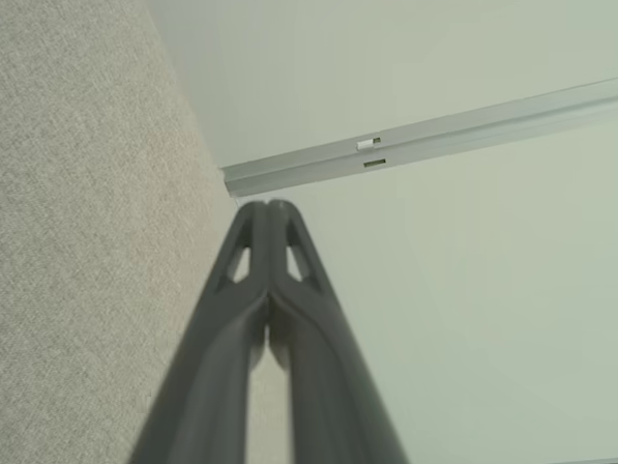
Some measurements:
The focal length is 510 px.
Looking at the point at [444, 213] and the point at [5, 202], the camera sits closer to the point at [5, 202].
From the point at [287, 96] to the point at [518, 254] it is 43.6 centimeters.
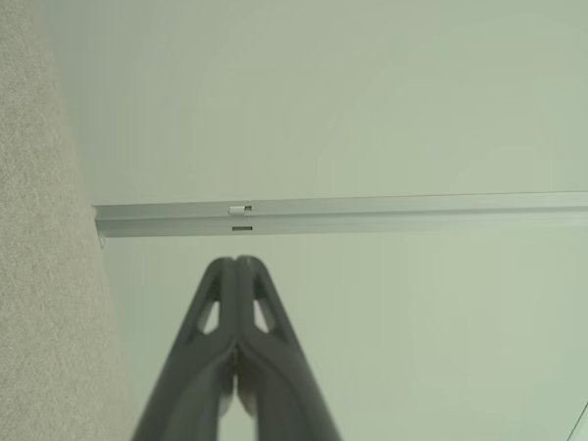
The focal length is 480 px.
Looking at the point at [587, 291] and the point at [1, 350], the camera sits closer to the point at [1, 350].
From the point at [1, 350] to the point at [146, 169] it is 43.4 centimeters.
